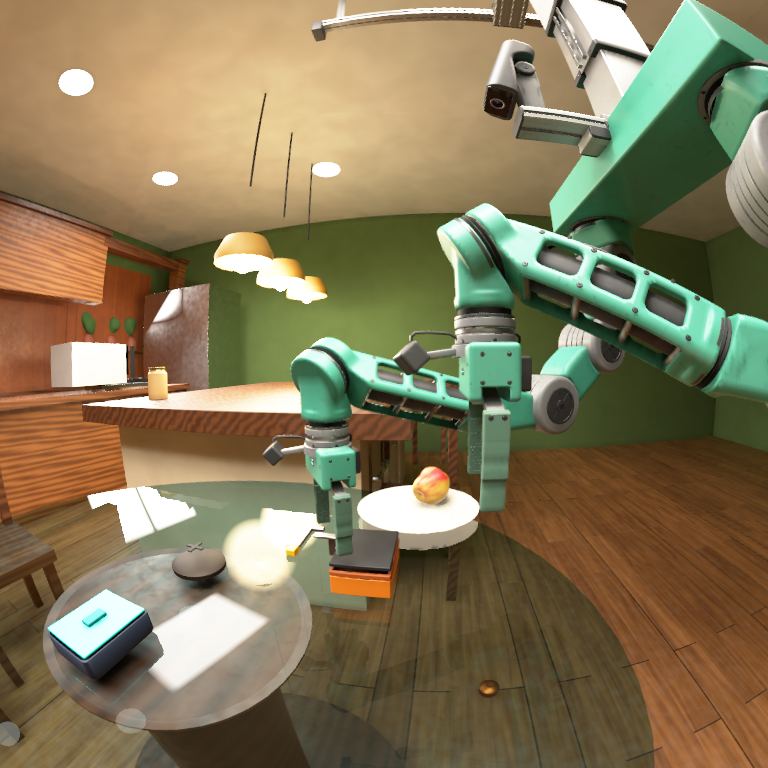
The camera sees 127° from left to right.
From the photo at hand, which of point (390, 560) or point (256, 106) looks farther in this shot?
point (256, 106)

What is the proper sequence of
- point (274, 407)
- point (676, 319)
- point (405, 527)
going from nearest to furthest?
1. point (676, 319)
2. point (405, 527)
3. point (274, 407)

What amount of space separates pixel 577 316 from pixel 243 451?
136.9 cm

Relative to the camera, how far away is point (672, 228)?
3.435 m

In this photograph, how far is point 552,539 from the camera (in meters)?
1.858

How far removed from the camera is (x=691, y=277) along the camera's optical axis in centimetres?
361.3

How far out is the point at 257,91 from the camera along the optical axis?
5.684 feet

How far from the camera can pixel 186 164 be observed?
248.3 centimetres

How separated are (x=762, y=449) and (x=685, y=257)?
9.919ft

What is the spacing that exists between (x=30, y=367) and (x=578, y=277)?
4.429 meters

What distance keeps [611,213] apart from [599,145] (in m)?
0.189

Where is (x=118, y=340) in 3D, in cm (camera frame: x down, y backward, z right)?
(-58.5, -368.5, -357.1)

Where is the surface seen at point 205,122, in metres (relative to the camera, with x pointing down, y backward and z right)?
(-2.089, -1.952, -1.426)

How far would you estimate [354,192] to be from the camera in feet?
11.625

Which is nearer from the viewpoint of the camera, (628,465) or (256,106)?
(256,106)

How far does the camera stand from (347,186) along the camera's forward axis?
3.390m

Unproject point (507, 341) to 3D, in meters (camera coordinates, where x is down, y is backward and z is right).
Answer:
(-0.040, -0.312, 0.117)

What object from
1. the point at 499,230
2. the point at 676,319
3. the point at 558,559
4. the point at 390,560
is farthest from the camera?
the point at 558,559

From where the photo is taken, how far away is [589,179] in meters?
0.444

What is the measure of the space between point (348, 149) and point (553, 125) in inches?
116.27

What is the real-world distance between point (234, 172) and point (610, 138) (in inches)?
140.23

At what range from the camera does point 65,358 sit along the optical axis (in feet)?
6.889
